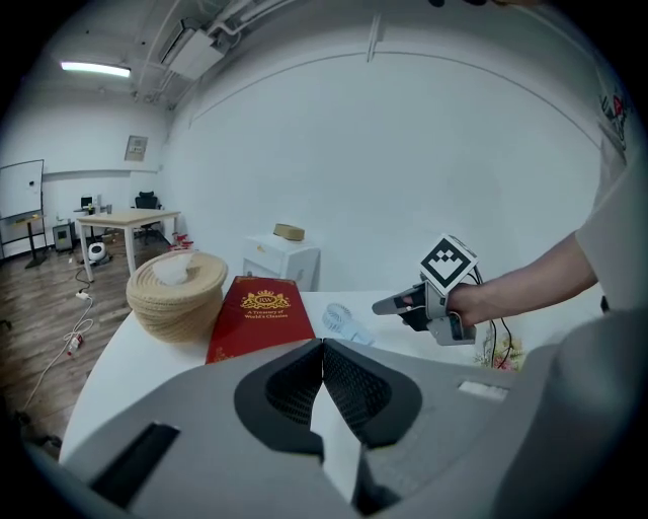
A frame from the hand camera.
Pick the nearer of the plain white wall @ (405, 153) and the spot at (207, 324). Answer: The spot at (207, 324)
is the spot at (407, 302) nearer to camera compared to the spot at (187, 228)
Reply YES or NO. Answer: YES
Depth estimate for the spot at (317, 280), please. No need to be exact. Answer: 92cm
Give me the depth of the spot at (354, 290). No need to be exact. Answer: 83cm
How far does the camera sit from the spot at (325, 335)? No need to be exact. Answer: 33cm
